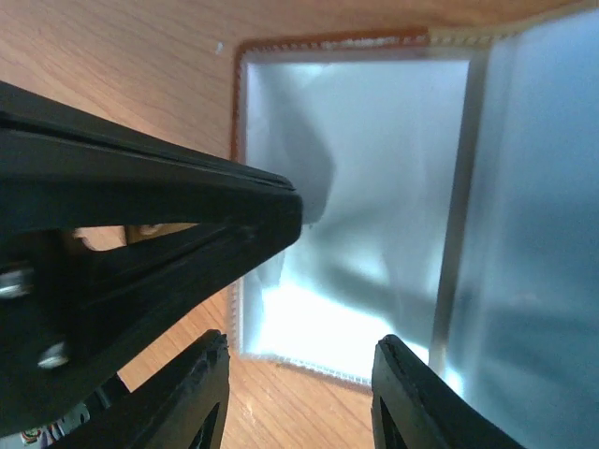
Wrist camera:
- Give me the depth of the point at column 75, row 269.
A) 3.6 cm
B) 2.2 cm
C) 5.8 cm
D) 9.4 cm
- D)
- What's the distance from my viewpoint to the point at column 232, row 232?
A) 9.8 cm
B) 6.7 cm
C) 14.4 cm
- A)
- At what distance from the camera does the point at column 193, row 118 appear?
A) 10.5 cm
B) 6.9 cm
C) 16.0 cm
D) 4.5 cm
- C)
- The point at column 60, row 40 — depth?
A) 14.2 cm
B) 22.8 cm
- B)
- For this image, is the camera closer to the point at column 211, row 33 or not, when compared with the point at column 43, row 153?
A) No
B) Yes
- A)
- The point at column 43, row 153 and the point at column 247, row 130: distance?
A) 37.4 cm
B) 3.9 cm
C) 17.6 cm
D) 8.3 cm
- D)
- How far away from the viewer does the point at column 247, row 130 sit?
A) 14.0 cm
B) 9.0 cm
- A)
